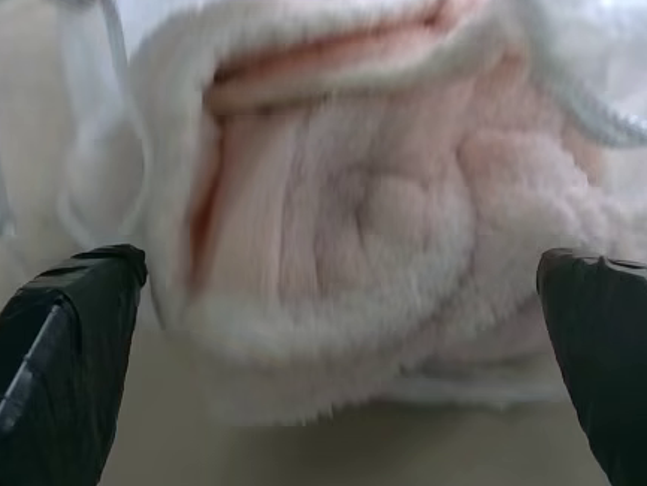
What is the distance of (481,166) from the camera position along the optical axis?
0.109 m

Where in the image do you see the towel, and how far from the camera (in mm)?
[377, 226], 107 mm

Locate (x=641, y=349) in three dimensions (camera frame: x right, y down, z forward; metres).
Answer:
(0.040, 0.013, 0.078)

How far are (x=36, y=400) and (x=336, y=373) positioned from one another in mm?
53

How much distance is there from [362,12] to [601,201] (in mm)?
54

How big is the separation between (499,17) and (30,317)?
8.1 centimetres

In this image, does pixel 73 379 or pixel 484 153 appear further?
pixel 484 153

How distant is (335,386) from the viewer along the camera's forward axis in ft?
0.348

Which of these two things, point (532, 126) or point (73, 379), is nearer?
point (73, 379)

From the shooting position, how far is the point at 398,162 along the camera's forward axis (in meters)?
0.107

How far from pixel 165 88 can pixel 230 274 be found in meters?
0.034

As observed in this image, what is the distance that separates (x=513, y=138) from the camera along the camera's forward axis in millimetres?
111

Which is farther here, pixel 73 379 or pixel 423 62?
pixel 423 62

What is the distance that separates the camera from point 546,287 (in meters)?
0.096

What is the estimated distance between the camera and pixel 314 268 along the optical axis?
9.8 centimetres

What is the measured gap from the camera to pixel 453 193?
0.352ft

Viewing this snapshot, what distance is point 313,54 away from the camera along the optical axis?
0.335 ft

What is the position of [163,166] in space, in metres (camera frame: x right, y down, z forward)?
(-0.027, -0.013, 0.099)
